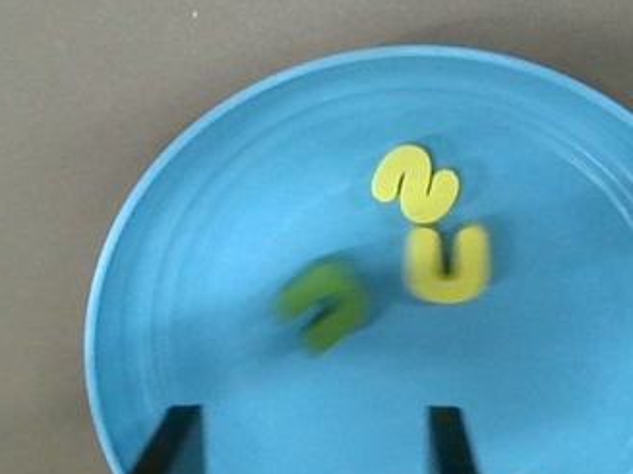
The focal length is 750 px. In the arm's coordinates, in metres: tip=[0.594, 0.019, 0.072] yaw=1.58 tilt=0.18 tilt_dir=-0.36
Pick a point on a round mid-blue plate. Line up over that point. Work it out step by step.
Round mid-blue plate: pixel (585, 349)
Going straight down, the gripper lands at: (341, 307)
Offset right in the image ≈ 0.076 m
Offset up in the image ≈ -0.016 m
Image right, in the arm's axes = (cos(yaw), sin(yaw)) = (cos(1.58), sin(1.58)) = (-0.009, 1.000)
Image up, in the arm's axes = (-sin(yaw), cos(yaw)) = (-1.000, -0.009)
Move = offset right × image right + offset up × image up = 0.076 × (-0.009, 1.000) + (-0.016) × (-1.000, -0.009) = (0.015, 0.076) m
Goal = tip + move = (0.594, 0.019) + (0.015, 0.076) = (0.609, 0.095) m
Length of the move = √(0.015² + 0.076²) = 0.077 m
Lined up already (within 0.02 m)? 0.077 ≥ 0.02, so no
